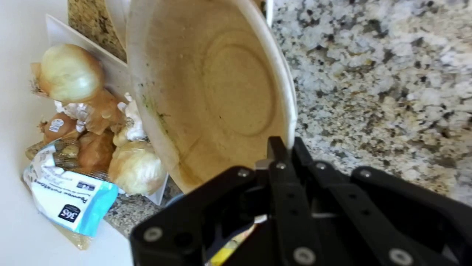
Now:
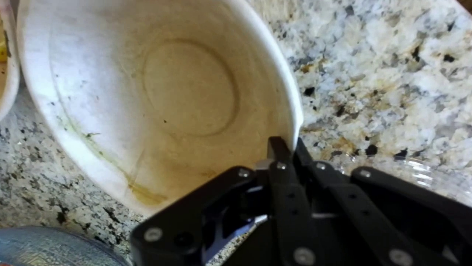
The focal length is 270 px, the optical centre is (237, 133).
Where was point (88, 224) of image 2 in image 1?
hidden
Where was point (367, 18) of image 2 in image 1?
out of view
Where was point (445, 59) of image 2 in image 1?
out of view
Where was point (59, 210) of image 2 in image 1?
hidden
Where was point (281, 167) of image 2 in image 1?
on the gripper
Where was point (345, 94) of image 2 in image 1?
out of view
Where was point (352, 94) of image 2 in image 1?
out of view
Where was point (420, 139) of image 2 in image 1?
out of view
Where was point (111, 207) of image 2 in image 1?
hidden
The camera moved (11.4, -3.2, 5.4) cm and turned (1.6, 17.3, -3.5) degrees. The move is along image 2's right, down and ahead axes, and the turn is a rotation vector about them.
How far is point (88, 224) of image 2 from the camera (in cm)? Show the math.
Same point in image 1: hidden, so can't triangulate
Depth by eye ≈ 35.7 cm
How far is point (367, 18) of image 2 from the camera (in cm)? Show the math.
Same point in image 1: out of view, so can't triangulate
Depth by eye ≈ 18.7 cm
